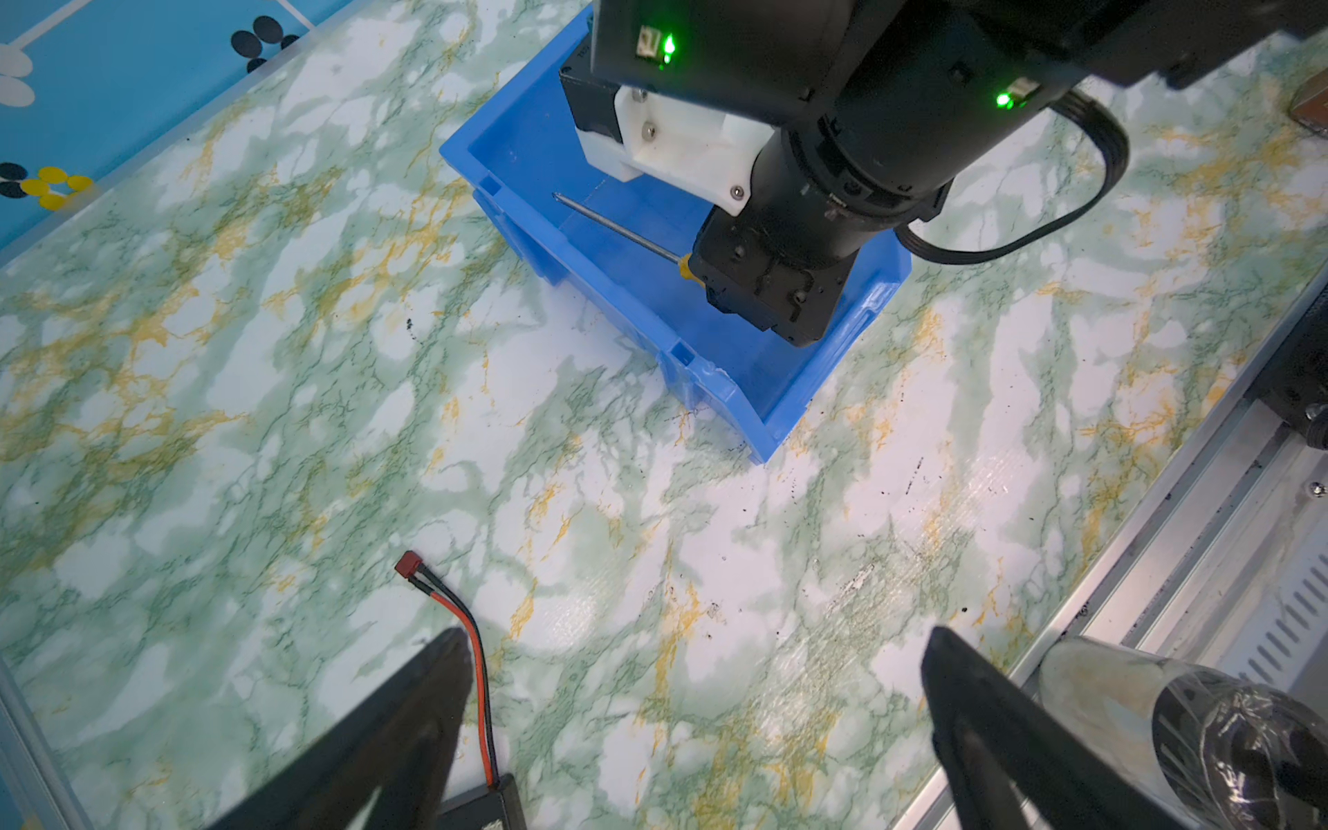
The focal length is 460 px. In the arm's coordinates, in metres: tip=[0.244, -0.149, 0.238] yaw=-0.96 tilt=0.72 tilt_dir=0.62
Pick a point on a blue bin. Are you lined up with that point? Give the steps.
Blue bin: pixel (514, 151)
Where the gripper would land if lowered straight down: (685, 557)
Gap right in the image ≈ -0.102 m
Gap up in the image ≈ 0.226 m
Image right, in the arm's axes = (cos(yaw), sin(yaw)) = (cos(-0.96), sin(-0.96)) = (0.574, -0.819)
Image up, in the arm's axes = (-sin(yaw), cos(yaw)) = (0.819, 0.574)
Move = gap right * image right + gap up * image up = -0.102 * (0.574, -0.819) + 0.226 * (0.819, 0.574) = (0.127, 0.213) m
Goal = tip + move = (0.244, -0.149) + (0.127, 0.213) = (0.371, 0.064) m
Distance to move = sqrt(0.127^2 + 0.213^2) = 0.248 m
Lined up (within 0.02 m)? 0.248 >= 0.02, so no
